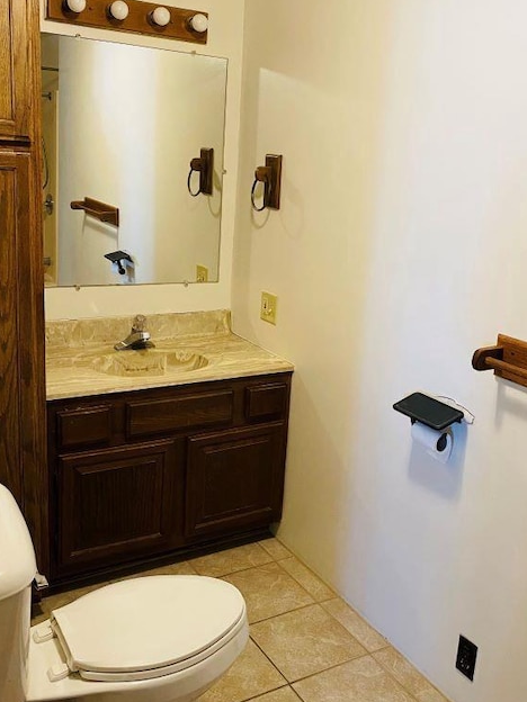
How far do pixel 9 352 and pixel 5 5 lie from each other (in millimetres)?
939

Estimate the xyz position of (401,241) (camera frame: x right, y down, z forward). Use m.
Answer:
(0.42, -0.33, 2.09)

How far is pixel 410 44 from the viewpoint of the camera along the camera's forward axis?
1981 mm

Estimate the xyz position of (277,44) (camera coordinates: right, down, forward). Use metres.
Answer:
(0.05, -1.15, 2.58)

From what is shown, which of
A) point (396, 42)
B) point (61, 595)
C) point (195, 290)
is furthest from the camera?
point (195, 290)

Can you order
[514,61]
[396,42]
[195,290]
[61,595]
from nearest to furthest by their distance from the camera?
[514,61], [396,42], [61,595], [195,290]

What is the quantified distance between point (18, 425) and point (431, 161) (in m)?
1.43

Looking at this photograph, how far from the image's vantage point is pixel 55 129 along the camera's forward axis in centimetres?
253

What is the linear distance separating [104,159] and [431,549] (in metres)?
1.80

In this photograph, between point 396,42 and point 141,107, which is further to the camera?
point 141,107

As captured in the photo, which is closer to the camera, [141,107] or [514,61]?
[514,61]

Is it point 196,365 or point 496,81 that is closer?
point 496,81

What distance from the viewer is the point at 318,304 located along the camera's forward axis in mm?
2501

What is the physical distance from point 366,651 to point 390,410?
2.61 feet

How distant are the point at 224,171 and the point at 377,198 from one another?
3.10 feet

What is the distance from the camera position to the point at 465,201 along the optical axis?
185 cm

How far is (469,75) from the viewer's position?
5.92 feet

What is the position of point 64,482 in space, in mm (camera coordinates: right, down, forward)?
(-655, 432, 2368)

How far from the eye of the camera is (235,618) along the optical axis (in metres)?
1.70

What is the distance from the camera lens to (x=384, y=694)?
212 centimetres

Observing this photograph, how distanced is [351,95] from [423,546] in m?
1.44

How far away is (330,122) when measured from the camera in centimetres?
234

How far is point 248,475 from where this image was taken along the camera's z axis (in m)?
2.74
